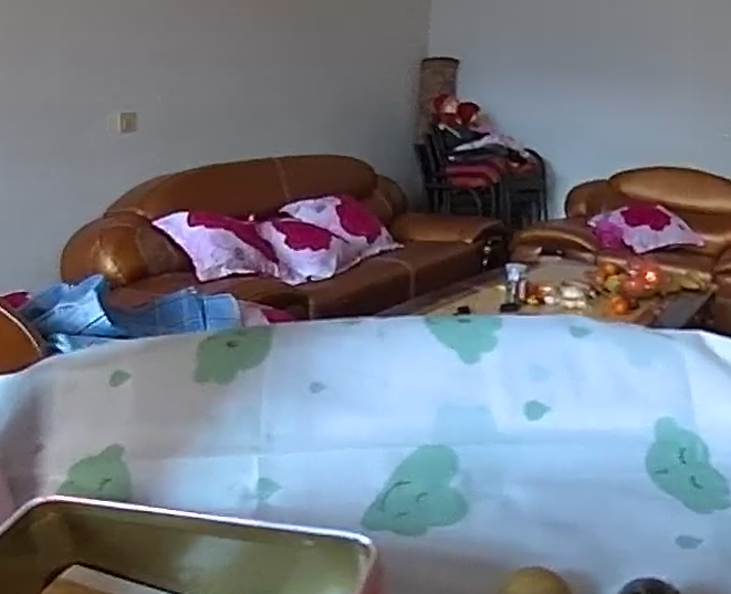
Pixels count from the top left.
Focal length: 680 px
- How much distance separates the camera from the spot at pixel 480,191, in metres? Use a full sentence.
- The distance between the lens and the spot at pixel 480,191 is 4.01 m.
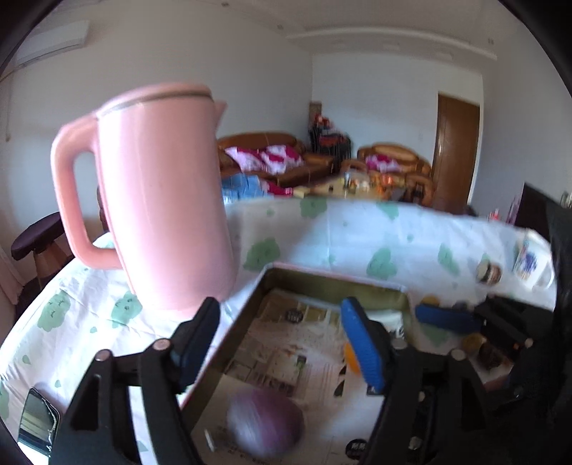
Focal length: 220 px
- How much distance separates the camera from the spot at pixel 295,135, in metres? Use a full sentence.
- The distance between the lens and the spot at pixel 295,135 is 3.71 m.
